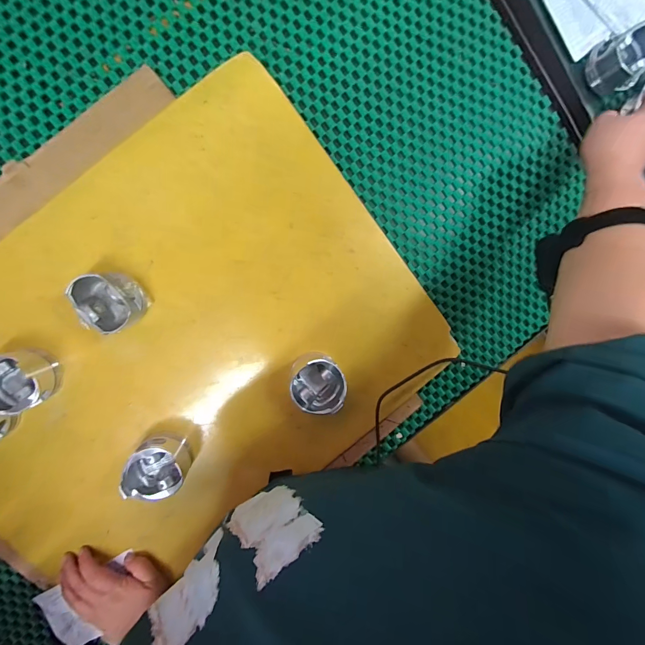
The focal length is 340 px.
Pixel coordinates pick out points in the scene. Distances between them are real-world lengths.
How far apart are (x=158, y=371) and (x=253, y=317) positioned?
0.476 feet

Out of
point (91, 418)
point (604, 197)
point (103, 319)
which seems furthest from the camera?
point (91, 418)

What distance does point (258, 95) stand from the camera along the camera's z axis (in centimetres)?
41.4

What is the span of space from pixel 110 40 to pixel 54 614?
76.2cm

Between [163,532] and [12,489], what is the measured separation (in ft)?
0.659

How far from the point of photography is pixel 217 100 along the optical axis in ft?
1.344

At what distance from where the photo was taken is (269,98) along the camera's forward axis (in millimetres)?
416

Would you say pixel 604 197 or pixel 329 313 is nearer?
pixel 604 197

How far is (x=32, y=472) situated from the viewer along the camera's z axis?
1.466 ft

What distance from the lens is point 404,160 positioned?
466 mm

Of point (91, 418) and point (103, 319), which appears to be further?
point (91, 418)

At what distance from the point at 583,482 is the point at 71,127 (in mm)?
587

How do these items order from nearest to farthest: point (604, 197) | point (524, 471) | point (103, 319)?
1. point (524, 471)
2. point (604, 197)
3. point (103, 319)

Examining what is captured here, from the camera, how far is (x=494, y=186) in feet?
1.598

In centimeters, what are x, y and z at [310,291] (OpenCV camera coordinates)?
(-1.6, -4.3, 46.5)

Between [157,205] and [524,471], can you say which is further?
[157,205]

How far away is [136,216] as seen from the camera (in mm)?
408

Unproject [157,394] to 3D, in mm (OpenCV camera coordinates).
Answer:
(-222, 97, 457)

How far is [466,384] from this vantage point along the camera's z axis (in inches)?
20.56

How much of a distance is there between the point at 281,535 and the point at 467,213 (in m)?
0.462

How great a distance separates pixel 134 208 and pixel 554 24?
633 millimetres

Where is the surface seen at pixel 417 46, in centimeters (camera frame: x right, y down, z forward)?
(12.8, -36.9, 45.2)

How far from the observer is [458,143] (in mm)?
472
